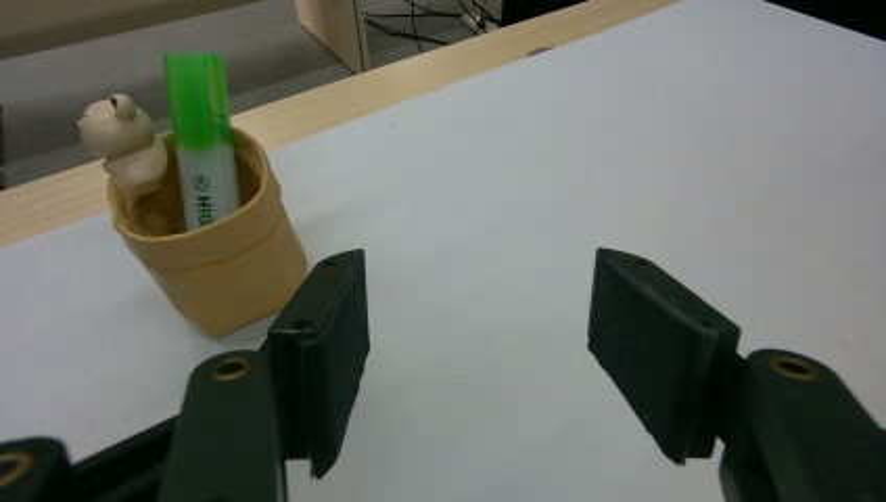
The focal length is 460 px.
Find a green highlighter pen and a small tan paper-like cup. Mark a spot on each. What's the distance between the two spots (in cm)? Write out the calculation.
Green highlighter pen: pixel (195, 70), depth ≈ 19.7 cm
Small tan paper-like cup: pixel (228, 266), depth ≈ 19.1 cm
Offset in the image plane ≈ 8.8 cm
Depth offset = 19.7 − 19.1 = 0.6 cm
Total distance = √(offset in the image plane² + depth offset²) = √(8.8² + 0.6²) = 8.8 cm
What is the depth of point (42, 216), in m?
0.320
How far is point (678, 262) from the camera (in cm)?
26.3
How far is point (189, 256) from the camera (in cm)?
17.7
